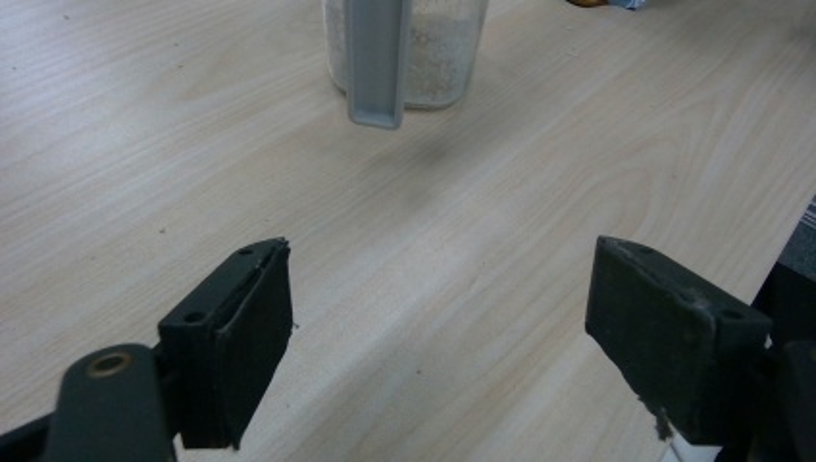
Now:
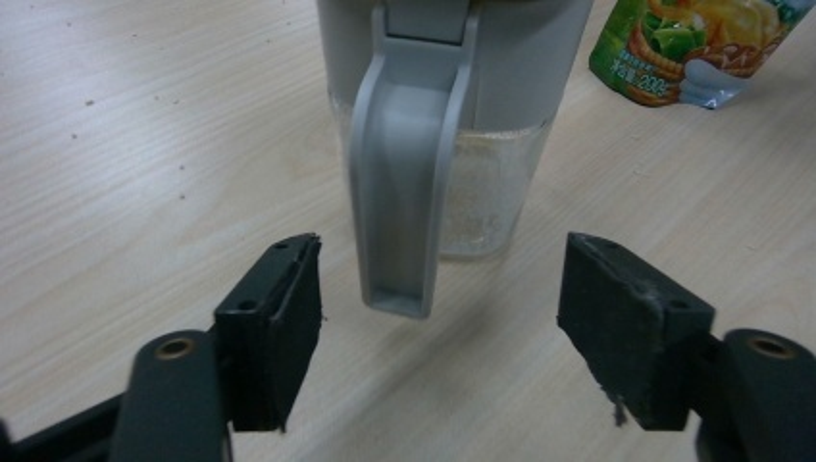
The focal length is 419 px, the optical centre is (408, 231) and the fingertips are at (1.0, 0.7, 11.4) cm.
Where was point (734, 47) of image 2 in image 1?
out of view
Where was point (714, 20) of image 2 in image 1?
out of view
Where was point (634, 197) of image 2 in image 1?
[565, 70]
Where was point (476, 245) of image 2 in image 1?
[435, 97]
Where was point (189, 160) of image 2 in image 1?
[182, 39]
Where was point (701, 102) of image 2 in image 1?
[625, 4]
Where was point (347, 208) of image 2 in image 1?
[328, 75]
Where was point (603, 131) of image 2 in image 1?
[543, 24]
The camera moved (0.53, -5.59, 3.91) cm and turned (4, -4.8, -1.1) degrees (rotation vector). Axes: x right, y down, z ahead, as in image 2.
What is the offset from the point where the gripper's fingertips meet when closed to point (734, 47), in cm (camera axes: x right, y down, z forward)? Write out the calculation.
In image 1: out of view, so can't triangulate
Depth ≈ 20.6 cm
Right of the camera ≈ 16.2 cm
Down from the camera ≈ -9.2 cm
Offset = (right, down, depth) - fingertips = (16.2, -9.2, 20.6) - (1.0, 0.7, 11.4) = (15.2, -9.9, 9.2) cm
Between the fingers? no
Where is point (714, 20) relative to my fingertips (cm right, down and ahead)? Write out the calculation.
In image 1: out of view, so can't triangulate
Depth ≈ 19.9 cm
Right of the camera ≈ 14.7 cm
Down from the camera ≈ -10.1 cm
Offset = (right, down, depth) - fingertips = (14.7, -10.1, 19.9) - (1.0, 0.7, 11.4) = (13.7, -10.8, 8.5) cm
Between the fingers? no
